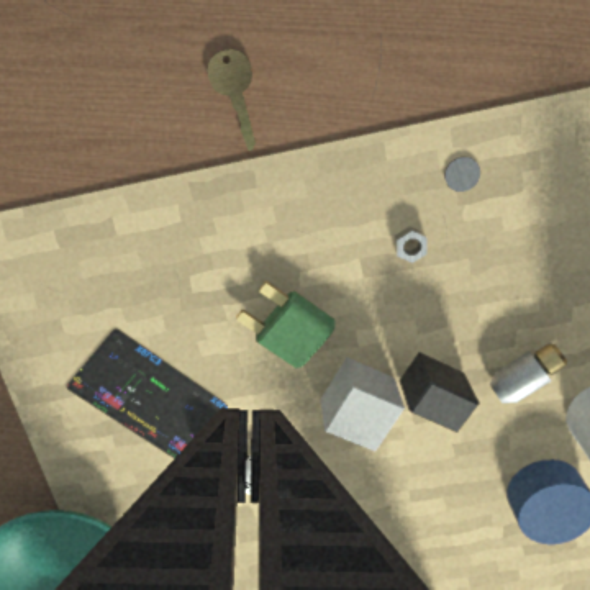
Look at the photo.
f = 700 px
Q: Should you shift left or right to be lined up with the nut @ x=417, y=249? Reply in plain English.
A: The side of the gripper that the nut @ x=417, y=249 is on is the right.
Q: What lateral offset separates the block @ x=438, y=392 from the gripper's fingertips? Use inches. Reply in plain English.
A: To be in line with the block @ x=438, y=392, the fingertips should slide 4.0 in to the right.
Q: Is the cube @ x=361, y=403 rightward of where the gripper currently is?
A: yep
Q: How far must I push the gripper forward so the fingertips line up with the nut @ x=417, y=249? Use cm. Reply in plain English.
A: Only counting the approach direction, the nut @ x=417, y=249 is forward of the fingertip plane by 22.4 cm.
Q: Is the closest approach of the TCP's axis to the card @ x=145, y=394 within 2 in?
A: nope
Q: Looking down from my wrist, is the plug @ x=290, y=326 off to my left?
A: nope
